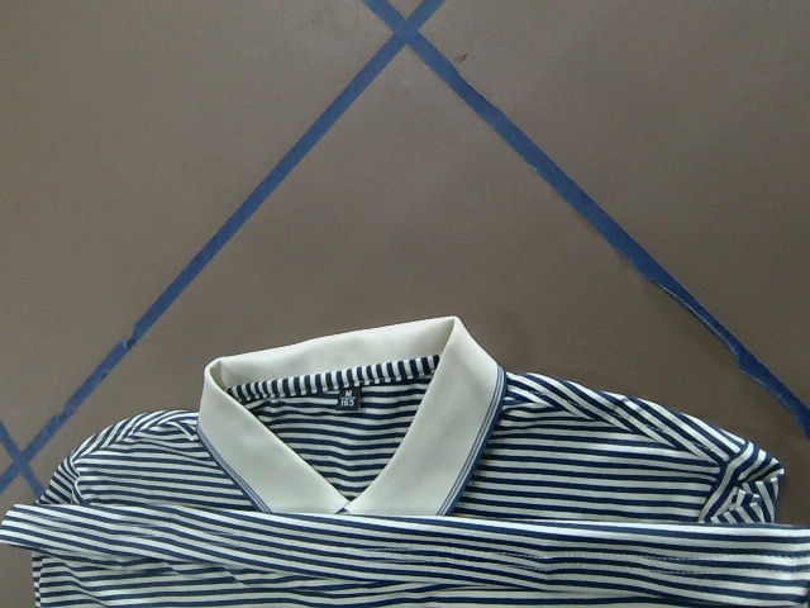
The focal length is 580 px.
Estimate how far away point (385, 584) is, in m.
0.315
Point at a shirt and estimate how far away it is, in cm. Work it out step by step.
Location: (370, 468)
Endpoints: (62, 462), (777, 461)
Apparent span = √((777 - 62)² + (462 - 461)²) = 715 px
Real span ≈ 42.3 cm
Distance from the camera = focal length × real span / apparent span = 580 × 42.3 / 715 = 34.3 cm
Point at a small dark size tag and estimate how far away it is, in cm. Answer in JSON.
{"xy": [347, 395], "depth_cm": 33.4}
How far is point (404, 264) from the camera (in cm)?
33.9
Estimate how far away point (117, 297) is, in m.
0.397
